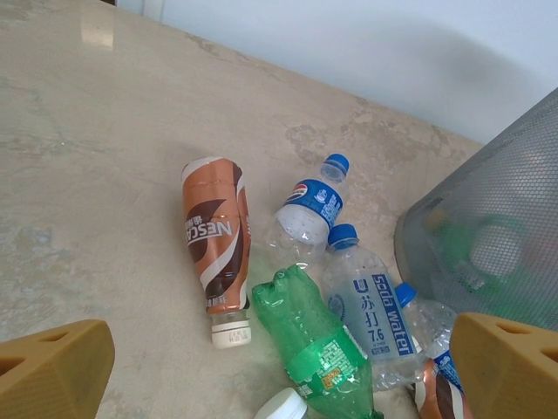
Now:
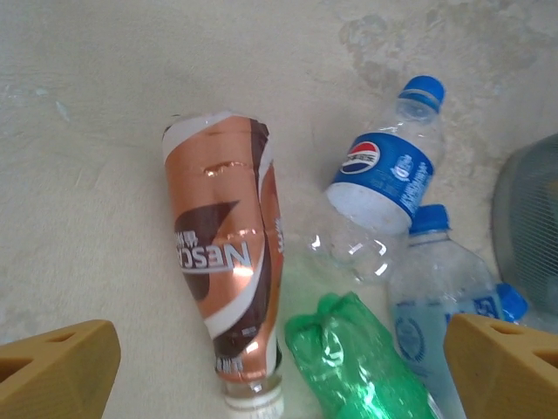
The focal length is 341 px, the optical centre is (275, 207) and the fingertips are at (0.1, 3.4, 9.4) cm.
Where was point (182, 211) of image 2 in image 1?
[192, 206]
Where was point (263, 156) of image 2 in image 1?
[239, 181]
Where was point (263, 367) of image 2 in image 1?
[238, 302]
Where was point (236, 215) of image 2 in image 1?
[224, 206]
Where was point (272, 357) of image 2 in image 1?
[243, 297]
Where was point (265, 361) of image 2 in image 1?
[239, 299]
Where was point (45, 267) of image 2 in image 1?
[101, 245]
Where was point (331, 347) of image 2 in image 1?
[280, 290]
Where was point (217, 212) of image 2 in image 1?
[213, 204]
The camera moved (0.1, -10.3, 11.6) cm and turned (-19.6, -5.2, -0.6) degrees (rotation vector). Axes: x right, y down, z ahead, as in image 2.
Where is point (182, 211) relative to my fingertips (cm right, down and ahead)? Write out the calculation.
Match in image 1: (192, 206)
Lens distortion: small
Corrected for the turn = (192, 206) rotated by (19.6, 5.2, 0.6) degrees = (221, 85)
Disparity in y = 85 − 211 = -126 px
Pixels from centre = 85 − 207 = -122 px
Depth = (focal length × move down − pixels from centre × move ahead) / disparity = (341 × (-10.3) − (-122) × 11.6) / (-126) = (-3512.3 − (-1415.2)) / (-126) = -2097.1 / (-126) = 16.6 cm
Right of the camera = (x − centre x) × depth / focal length = (182 − 275) × 16.6 / 341 = -4.5 cm
Down from the camera = (y − centre y) × depth / focal length = (211 − 207) × 16.6 / 341 = 0.2 cm
Offset = (right, down, depth) − fingertips = (-4.5, 0.2, 16.6) − (0.1, 3.4, 9.4) = (-4.6, -3.2, 7.2) cm
Between the fingers? no
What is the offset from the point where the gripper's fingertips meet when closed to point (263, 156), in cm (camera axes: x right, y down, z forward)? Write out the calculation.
Match in image 1: (239, 181)
Lens distortion: small
Corrected for the turn = (239, 181) rotated by (19.6, 5.2, 0.6) degrees = (269, 56)
Disparity in y = 56 − 156 = -100 px
Pixels from centre = 56 − 207 = -151 px
Depth = (focal length × move down − pixels from centre × move ahead) / disparity = (341 × (-10.3) − (-151) × 11.6) / (-100) = (-3512.3 − (-1751.6)) / (-100) = -1760.7 / (-100) = 17.6 cm
Right of the camera = (x − centre x) × depth / focal length = (263 − 275) × 17.6 / 341 = -0.6 cm
Down from the camera = (y − centre y) × depth / focal length = (156 − 207) × 17.6 / 341 = -2.6 cm
Offset = (right, down, depth) − fingertips = (-0.6, -2.6, 17.6) − (0.1, 3.4, 9.4) = (-0.7, -6.0, 8.2) cm
Between the fingers? no
